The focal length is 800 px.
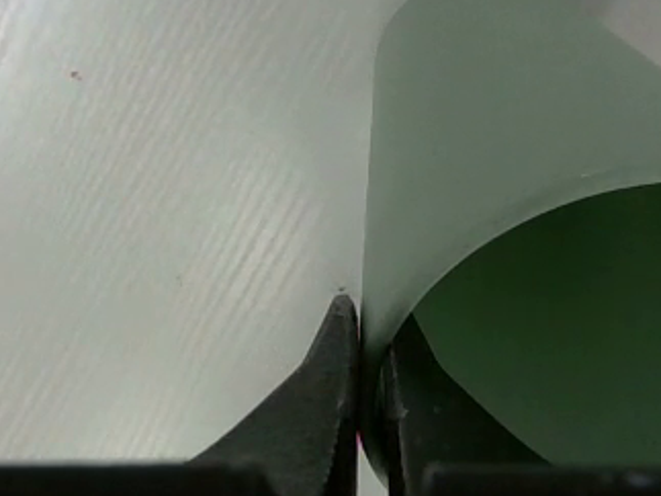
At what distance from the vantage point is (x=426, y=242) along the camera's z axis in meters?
0.116

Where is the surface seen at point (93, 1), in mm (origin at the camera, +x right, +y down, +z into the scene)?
(-67, -70, 226)

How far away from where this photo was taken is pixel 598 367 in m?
0.173

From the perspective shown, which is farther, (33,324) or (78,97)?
(33,324)

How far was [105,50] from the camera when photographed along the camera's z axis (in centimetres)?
23.3

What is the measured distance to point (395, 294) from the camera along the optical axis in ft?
0.381

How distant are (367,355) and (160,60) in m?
0.148

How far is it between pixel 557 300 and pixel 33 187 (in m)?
0.164

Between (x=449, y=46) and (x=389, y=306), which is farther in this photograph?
(x=449, y=46)

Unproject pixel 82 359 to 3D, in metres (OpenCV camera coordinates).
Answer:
(-0.087, 0.039, 0.289)

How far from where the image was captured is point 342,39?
9.19 inches

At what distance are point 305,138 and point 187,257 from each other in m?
0.058

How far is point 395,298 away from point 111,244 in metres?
0.171

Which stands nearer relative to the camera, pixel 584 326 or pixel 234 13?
pixel 584 326

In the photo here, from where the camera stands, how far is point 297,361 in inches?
11.54

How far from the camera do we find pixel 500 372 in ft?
0.570

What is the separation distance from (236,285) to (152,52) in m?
0.084

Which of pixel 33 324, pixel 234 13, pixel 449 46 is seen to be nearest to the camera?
pixel 449 46

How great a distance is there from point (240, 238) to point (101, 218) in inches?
1.76

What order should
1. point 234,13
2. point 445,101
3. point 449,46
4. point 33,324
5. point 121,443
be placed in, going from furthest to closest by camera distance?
point 121,443
point 33,324
point 234,13
point 449,46
point 445,101

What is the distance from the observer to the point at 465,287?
7.56 inches

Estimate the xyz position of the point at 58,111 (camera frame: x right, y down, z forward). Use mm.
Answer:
(-81, -41, 243)

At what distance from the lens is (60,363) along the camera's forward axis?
29.0cm
